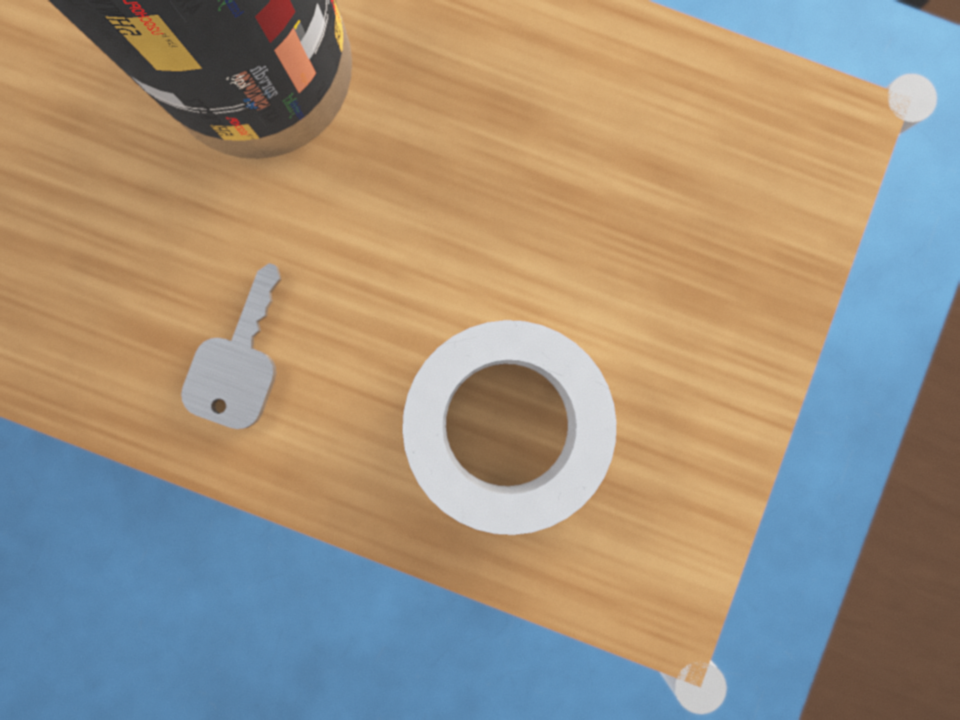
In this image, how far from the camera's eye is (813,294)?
21.2 centimetres

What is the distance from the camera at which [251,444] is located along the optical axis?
0.210 metres

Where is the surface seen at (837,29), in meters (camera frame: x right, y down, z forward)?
(0.246, -0.227, 0.552)

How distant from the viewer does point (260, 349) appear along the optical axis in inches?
8.31

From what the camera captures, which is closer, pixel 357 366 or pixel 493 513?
pixel 493 513

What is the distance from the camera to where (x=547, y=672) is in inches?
20.79

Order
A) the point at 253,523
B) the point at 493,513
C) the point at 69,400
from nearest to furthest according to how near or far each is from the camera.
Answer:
the point at 493,513 < the point at 69,400 < the point at 253,523

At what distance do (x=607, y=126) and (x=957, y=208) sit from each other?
442 millimetres

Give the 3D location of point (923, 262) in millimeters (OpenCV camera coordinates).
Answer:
(300, -66, 543)

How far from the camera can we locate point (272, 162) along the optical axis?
0.702 feet

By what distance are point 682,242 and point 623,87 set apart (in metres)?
0.045

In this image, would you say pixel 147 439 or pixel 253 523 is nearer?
pixel 147 439

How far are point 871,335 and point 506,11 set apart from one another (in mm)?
420

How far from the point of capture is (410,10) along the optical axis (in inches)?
8.51

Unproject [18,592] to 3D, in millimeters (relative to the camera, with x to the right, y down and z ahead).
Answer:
(-305, 153, 531)

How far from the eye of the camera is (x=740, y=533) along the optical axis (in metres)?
0.208

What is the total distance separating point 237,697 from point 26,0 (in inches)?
17.56

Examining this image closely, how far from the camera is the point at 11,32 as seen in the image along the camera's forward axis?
21.6 cm

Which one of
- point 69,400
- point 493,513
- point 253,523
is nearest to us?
point 493,513

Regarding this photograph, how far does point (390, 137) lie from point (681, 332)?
0.305ft

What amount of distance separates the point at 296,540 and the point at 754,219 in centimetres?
40.6

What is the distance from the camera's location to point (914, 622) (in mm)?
1342
